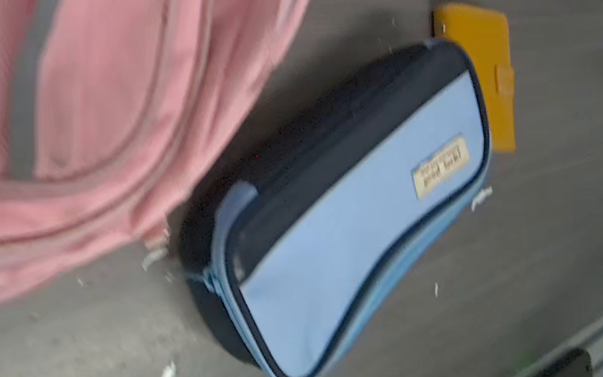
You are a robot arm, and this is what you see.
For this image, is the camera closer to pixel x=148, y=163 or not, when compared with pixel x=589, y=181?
yes
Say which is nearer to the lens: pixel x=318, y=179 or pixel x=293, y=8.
pixel x=293, y=8
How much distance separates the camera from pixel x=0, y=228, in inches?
6.1
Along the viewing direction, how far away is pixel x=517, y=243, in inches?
20.1
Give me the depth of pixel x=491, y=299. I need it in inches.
18.9
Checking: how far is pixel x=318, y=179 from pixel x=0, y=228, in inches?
6.6
